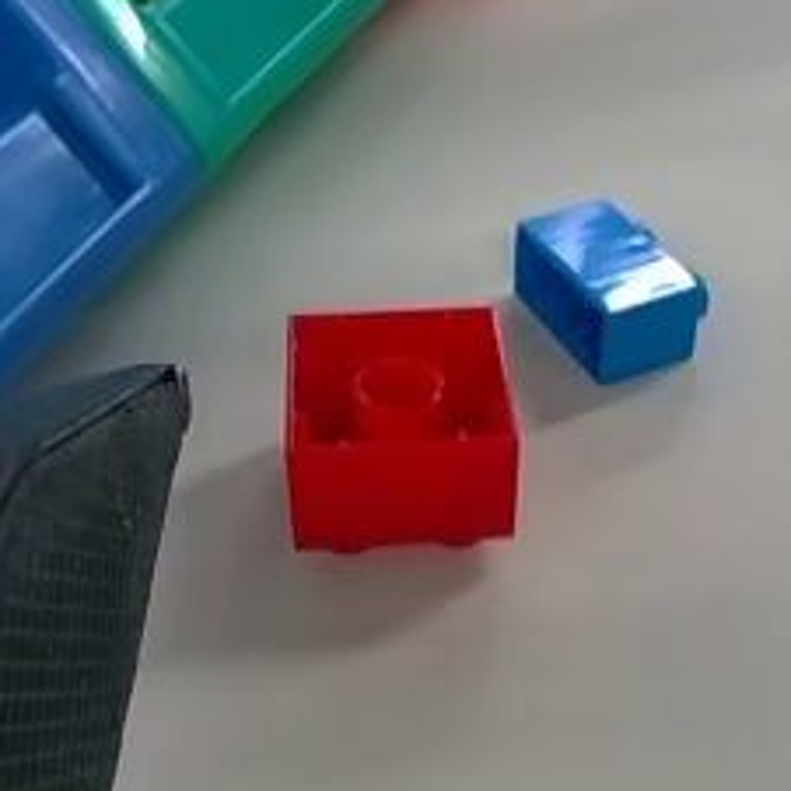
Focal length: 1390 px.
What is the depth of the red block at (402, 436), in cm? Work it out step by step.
Real size ~ 3.3 cm
Edge pixels: (395, 314), (409, 545)
Apparent size = sqrt((409 - 395)**2 + (545 - 314)**2) = 231 px
Depth = focal length * real size / apparent size = 1390 * 3.3 / 231 = 19.9 cm
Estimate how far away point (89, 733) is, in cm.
8.1
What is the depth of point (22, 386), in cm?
21.7
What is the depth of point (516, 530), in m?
0.202
